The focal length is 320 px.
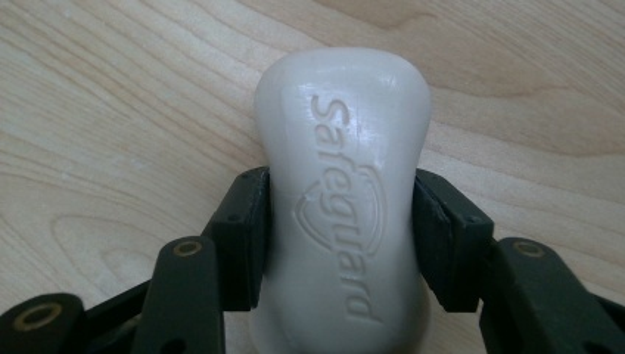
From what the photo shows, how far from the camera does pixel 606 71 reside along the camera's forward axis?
114 mm

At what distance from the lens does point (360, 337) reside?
7.0 cm

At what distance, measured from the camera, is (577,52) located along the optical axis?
11.4cm

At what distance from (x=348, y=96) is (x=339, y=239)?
0.032 meters

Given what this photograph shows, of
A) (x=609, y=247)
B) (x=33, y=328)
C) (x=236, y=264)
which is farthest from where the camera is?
(x=609, y=247)

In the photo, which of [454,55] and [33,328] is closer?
[33,328]

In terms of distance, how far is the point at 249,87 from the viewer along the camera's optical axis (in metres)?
0.114

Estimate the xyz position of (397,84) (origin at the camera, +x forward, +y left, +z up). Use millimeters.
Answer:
(73, -19, 21)

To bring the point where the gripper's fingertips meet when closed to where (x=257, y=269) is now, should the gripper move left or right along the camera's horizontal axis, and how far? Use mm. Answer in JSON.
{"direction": "left", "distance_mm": 21}

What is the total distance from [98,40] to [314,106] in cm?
9.6

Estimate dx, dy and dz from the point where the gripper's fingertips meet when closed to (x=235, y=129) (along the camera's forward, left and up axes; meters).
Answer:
(0.001, 0.036, 0.023)

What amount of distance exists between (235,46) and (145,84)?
35mm

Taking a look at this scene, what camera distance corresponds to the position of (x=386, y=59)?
0.248 ft

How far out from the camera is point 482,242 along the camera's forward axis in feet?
0.222

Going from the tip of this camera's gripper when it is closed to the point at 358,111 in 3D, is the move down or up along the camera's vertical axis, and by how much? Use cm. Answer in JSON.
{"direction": "up", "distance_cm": 2.1}

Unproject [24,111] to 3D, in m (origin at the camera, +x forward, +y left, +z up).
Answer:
(0.114, 0.103, 0.023)

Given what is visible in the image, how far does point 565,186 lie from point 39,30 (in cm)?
19.6

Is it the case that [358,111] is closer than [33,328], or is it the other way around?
[33,328]

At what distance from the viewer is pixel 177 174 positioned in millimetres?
112

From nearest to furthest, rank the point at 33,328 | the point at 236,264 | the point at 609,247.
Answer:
the point at 33,328 → the point at 236,264 → the point at 609,247

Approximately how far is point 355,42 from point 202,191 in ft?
0.249

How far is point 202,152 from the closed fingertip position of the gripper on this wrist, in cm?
4.9

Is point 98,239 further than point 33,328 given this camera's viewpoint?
Yes

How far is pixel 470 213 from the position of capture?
0.230 ft

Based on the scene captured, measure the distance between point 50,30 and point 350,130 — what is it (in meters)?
0.121

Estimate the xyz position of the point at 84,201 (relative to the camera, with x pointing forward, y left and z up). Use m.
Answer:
(0.111, 0.080, -0.009)

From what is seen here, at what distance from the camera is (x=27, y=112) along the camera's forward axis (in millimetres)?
114
